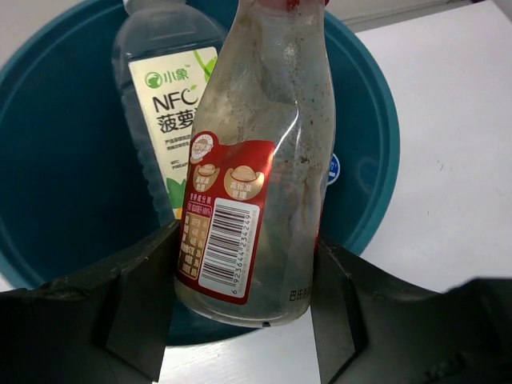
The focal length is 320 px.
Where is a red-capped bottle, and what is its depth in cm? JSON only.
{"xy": [262, 142], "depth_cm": 10.2}
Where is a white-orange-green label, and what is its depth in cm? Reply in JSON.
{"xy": [170, 82], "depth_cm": 19.3}
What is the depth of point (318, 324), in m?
0.105
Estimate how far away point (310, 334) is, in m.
0.388
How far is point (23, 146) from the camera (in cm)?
22.1
